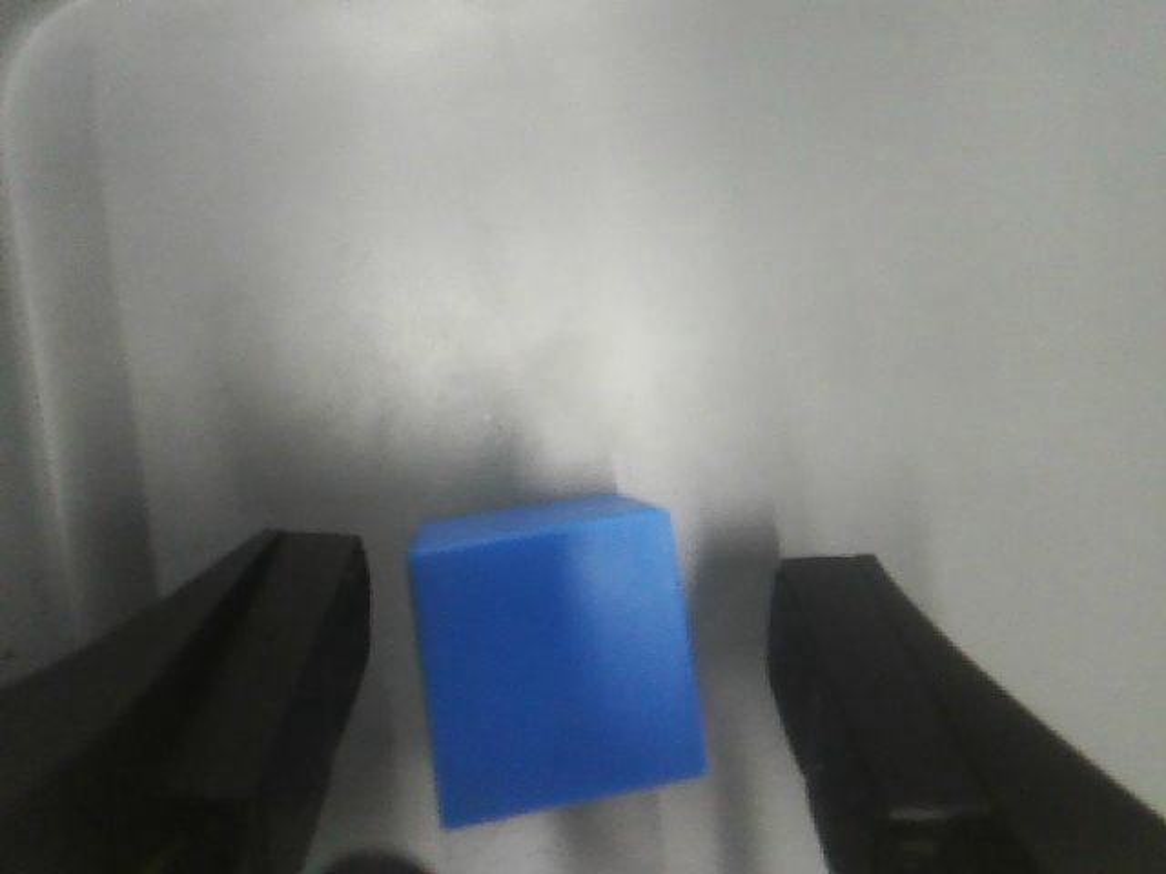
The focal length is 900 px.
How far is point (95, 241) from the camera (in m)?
0.141
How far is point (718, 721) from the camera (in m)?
0.148
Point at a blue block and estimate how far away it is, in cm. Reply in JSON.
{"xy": [556, 683], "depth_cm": 11.6}
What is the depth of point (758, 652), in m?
0.149
